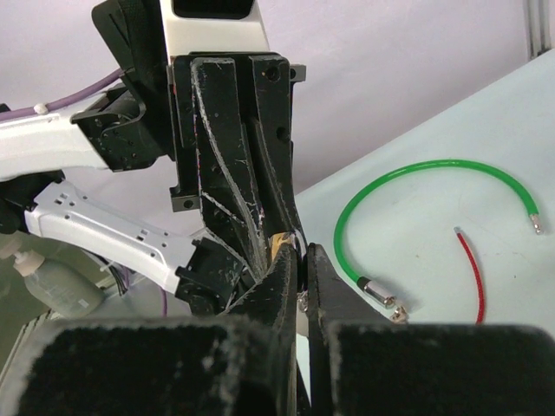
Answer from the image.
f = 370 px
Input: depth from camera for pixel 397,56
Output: 72.6 centimeters
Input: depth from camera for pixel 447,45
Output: 73.4 centimeters
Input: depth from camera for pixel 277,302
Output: 8.8 centimeters
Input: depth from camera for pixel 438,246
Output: 50.1 centimeters
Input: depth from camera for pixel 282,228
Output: 18.7 centimeters
